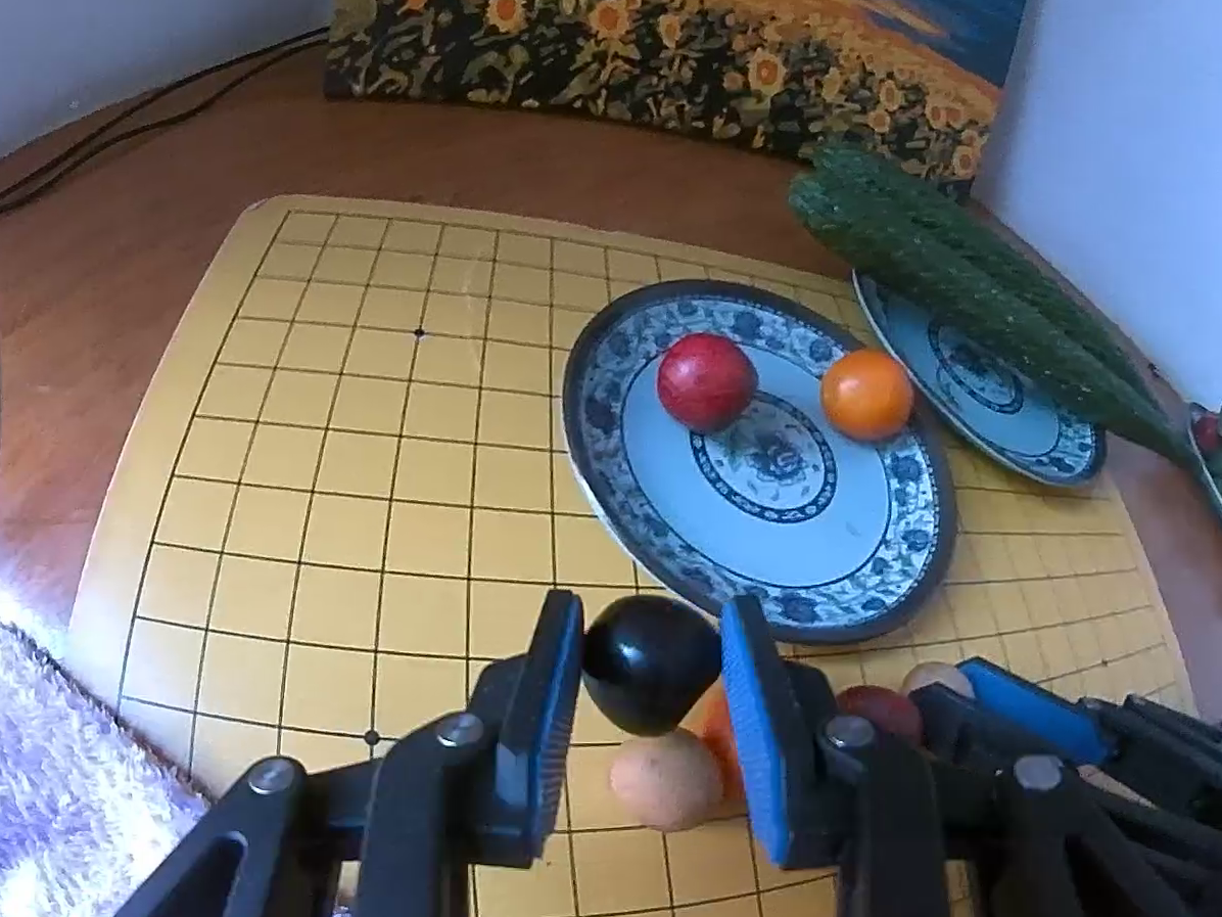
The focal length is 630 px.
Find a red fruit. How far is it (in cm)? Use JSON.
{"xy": [703, 381], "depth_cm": 19.7}
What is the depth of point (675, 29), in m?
0.329
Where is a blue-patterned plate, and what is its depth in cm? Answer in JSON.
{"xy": [839, 534], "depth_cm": 20.6}
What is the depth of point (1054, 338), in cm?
26.5
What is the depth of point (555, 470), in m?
0.192
